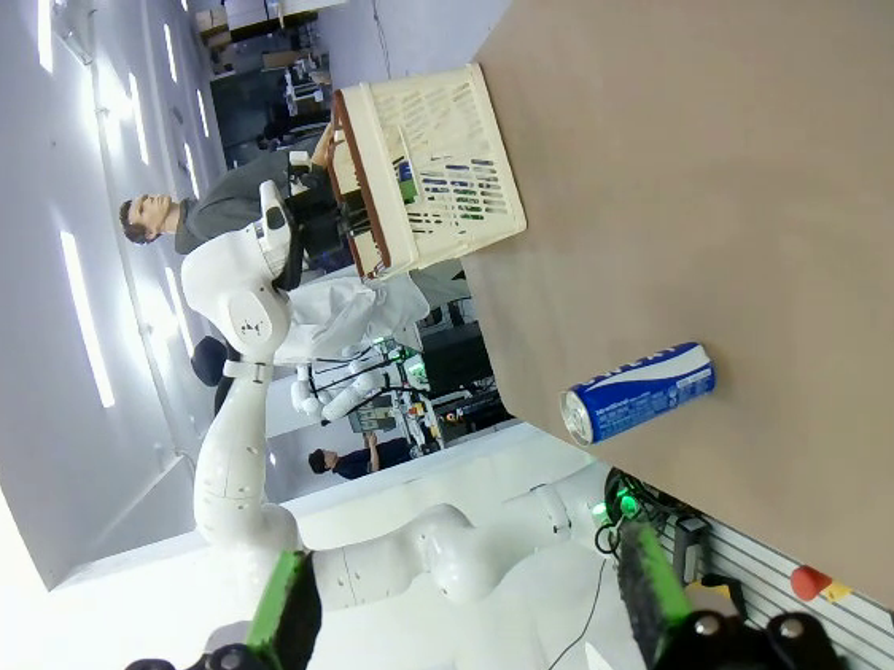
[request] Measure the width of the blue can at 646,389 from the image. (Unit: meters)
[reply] 0.050 meters, roughly.
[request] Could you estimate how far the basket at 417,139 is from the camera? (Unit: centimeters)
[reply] The basket at 417,139 sits about 70.2 centimeters away.
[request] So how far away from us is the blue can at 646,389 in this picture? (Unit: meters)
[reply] It's roughly 0.462 meters from the lens.
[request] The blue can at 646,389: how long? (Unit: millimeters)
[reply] I'd guess 140 millimeters.
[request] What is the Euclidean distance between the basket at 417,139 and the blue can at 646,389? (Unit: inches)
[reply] Around 18.3 inches, point to point.
